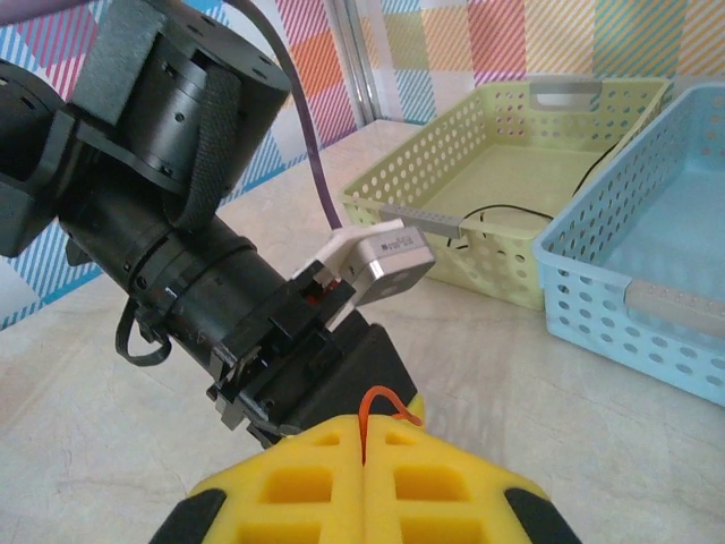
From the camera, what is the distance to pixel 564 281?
28.5cm

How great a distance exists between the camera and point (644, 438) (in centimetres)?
25.8

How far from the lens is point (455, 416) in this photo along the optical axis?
302mm

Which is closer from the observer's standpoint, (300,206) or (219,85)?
(219,85)

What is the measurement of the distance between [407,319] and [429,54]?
48.7 centimetres

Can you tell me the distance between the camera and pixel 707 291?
322mm

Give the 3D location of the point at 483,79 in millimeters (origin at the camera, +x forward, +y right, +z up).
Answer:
(636, 181, 278)

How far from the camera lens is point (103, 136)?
0.545 feet

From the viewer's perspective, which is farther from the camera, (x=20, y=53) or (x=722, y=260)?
(x=20, y=53)

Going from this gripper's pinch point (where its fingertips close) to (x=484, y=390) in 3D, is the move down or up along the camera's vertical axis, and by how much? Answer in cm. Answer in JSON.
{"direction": "down", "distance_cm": 4.7}

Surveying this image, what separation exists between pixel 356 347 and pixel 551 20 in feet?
1.695

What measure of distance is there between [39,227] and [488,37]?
1.940 ft

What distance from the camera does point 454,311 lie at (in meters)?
0.381

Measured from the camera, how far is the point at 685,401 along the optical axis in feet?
0.879

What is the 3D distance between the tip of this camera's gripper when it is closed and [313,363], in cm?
9.2

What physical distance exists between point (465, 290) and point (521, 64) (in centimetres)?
35.9

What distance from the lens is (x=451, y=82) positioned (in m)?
0.683

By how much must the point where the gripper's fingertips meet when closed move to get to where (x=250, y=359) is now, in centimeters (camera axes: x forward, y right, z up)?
(8.2, -4.3, 0.1)

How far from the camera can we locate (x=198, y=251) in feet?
0.620

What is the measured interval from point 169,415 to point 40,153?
25.7 centimetres

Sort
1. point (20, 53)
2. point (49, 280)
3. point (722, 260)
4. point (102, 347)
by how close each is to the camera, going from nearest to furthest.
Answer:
point (722, 260)
point (102, 347)
point (20, 53)
point (49, 280)

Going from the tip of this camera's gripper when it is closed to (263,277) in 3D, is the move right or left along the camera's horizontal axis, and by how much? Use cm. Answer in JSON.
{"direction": "left", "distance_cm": 4.3}

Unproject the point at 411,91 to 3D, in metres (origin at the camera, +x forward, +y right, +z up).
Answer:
(0.760, 0.094, 0.312)

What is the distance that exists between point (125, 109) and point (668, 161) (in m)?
0.450

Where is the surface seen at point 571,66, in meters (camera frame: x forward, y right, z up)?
(0.528, 0.257, 0.248)

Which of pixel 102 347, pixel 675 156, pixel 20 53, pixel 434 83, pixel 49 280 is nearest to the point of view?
pixel 675 156

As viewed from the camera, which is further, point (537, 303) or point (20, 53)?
point (20, 53)
